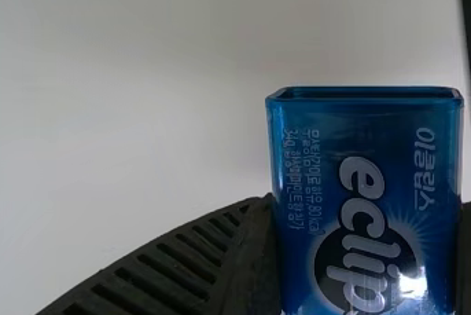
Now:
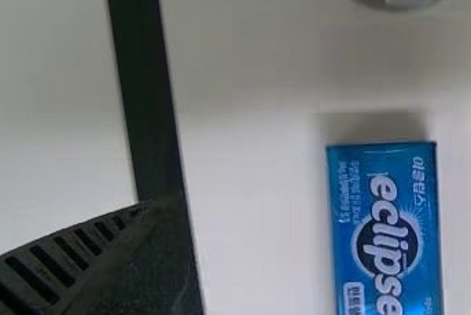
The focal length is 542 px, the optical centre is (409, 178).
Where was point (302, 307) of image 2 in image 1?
out of view
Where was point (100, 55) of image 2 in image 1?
out of view
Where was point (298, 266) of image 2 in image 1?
out of view
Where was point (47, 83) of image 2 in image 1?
out of view
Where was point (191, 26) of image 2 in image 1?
out of view
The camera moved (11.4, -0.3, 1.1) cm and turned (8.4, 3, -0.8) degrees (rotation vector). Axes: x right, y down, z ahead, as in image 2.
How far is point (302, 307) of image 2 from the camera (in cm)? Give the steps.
Match in image 1: out of view, so can't triangulate
Depth: about 21.0 cm
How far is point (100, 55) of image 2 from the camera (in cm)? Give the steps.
Match in image 1: out of view, so can't triangulate
Depth: about 19.7 cm
